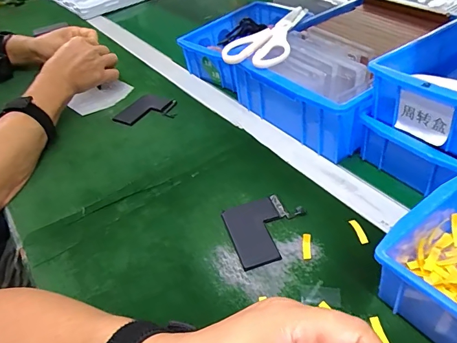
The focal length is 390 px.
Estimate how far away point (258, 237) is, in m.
0.390
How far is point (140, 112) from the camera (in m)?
0.578
